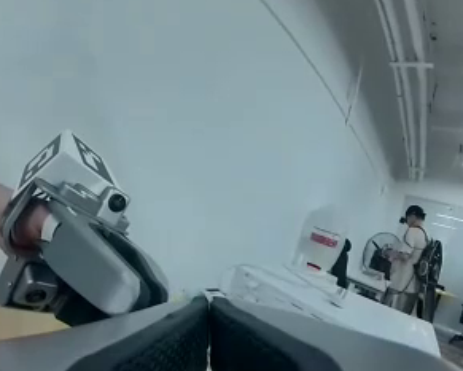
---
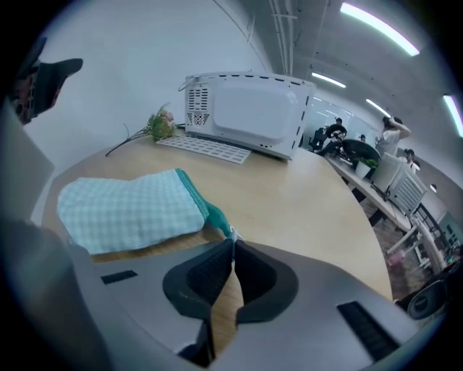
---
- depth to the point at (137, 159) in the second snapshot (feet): 0.8
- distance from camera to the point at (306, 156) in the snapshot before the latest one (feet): 5.3
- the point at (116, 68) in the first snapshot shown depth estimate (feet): 2.2
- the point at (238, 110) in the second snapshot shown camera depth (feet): 1.0
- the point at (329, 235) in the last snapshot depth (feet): 0.5
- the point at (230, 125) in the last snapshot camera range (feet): 1.1
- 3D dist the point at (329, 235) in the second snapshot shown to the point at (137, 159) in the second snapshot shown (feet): 1.6
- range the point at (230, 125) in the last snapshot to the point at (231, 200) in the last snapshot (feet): 0.9
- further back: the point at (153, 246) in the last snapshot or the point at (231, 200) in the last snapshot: point at (231, 200) in the last snapshot
